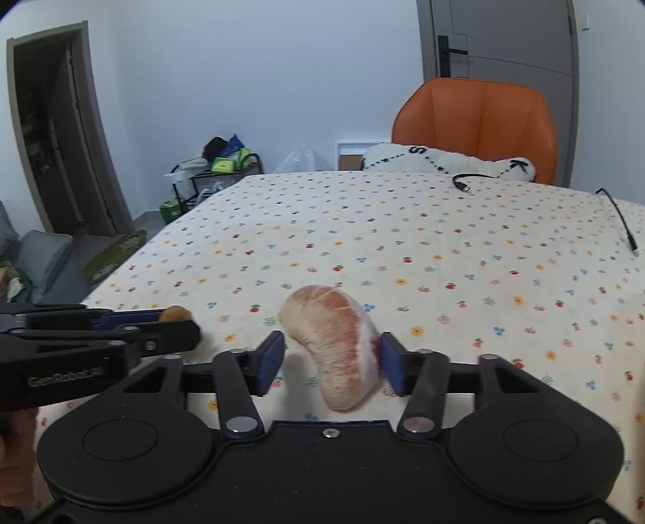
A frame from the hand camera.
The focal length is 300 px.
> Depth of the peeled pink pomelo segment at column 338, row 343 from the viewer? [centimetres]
The camera is separated from the peeled pink pomelo segment at column 338, row 343 by 13.4cm.
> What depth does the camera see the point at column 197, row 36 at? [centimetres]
From the look of it, the point at column 197, row 36 is 137.9cm from the camera.
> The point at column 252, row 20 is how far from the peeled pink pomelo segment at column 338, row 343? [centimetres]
The direct distance between the peeled pink pomelo segment at column 338, row 343 and the point at column 252, row 20 works out to 191.5cm.
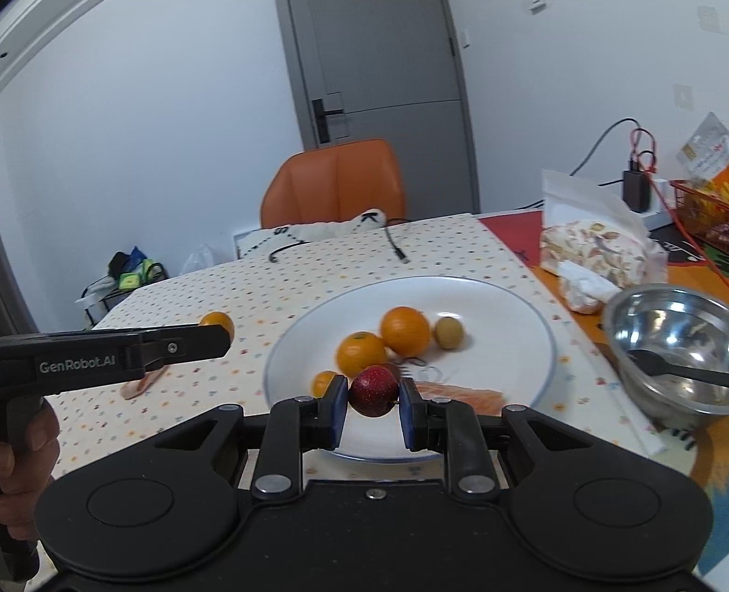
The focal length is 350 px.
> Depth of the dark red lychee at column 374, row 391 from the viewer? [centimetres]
The camera is separated from the dark red lychee at column 374, row 391 by 12.5cm.
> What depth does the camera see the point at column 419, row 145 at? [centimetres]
From the look of it, the point at column 419, row 145 is 169.2cm from the camera.
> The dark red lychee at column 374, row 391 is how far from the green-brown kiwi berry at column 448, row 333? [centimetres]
The direct distance between the green-brown kiwi berry at column 448, row 333 and the dark red lychee at column 374, row 391 works out to 15.6cm.
